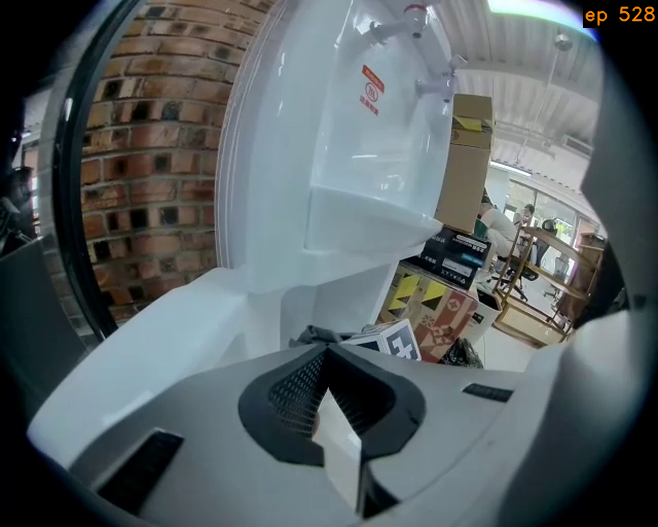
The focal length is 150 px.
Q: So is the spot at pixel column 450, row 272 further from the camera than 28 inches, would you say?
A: no
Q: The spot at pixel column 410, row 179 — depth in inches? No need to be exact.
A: ~8 inches
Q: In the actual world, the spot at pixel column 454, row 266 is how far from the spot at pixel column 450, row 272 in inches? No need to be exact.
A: ~1 inch
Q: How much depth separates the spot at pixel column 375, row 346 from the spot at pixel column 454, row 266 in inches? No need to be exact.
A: ~9 inches
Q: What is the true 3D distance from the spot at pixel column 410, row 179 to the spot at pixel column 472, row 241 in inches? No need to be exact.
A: ~13 inches
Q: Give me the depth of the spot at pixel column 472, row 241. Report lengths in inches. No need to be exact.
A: ~14 inches
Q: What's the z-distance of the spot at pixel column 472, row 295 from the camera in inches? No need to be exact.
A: ~14 inches
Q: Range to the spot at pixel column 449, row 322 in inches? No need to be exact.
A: ~15 inches
